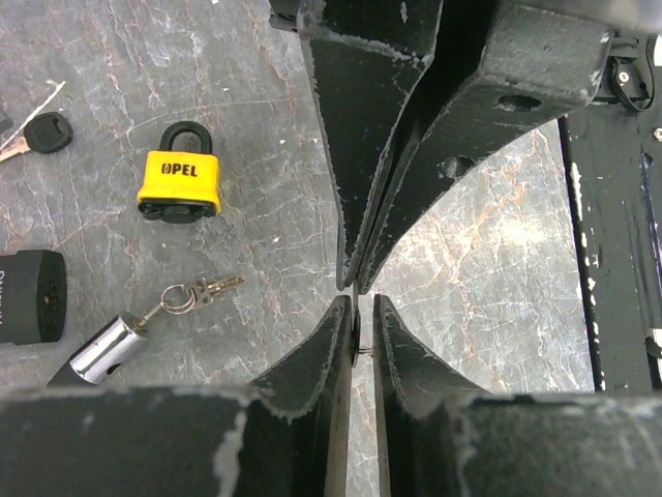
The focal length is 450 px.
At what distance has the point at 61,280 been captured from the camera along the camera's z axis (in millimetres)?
301

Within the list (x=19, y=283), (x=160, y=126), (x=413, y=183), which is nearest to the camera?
(x=413, y=183)

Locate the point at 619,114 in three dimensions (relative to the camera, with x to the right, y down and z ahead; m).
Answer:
(0.234, -0.109, 0.344)

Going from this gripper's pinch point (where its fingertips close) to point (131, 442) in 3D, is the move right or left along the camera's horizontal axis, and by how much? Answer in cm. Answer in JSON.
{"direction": "left", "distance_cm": 2.5}

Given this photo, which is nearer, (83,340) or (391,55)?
(391,55)

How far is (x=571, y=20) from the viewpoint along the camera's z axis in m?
0.067

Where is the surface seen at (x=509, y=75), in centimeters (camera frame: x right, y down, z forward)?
(2.9, -2.8, 7.0)

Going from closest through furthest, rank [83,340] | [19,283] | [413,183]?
[413,183], [19,283], [83,340]

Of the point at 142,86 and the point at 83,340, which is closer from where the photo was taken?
the point at 83,340

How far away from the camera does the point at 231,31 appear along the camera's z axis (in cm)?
34.2

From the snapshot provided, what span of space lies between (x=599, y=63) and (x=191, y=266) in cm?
28.2

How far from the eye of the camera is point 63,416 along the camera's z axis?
0.034 meters

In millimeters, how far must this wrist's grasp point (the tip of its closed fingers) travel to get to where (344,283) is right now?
19

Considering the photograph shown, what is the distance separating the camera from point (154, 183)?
29.1 cm

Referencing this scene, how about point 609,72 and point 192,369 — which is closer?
point 192,369

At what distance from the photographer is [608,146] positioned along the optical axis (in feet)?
1.113

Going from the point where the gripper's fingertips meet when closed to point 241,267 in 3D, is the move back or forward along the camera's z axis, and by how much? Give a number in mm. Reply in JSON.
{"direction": "forward", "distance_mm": 164}

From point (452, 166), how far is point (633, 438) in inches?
3.38

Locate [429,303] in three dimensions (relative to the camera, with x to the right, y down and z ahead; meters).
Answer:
(0.071, 0.039, 0.314)

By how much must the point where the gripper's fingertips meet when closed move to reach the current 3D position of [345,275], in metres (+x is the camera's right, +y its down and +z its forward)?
(-0.005, -0.009, 0.012)

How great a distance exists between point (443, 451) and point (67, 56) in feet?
1.279

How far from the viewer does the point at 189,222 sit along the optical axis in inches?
12.09

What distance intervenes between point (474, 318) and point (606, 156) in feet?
0.562

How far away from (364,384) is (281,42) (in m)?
0.258

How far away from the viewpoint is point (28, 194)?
316mm

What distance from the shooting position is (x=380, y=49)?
0.070 m

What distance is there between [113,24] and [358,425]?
1.100ft
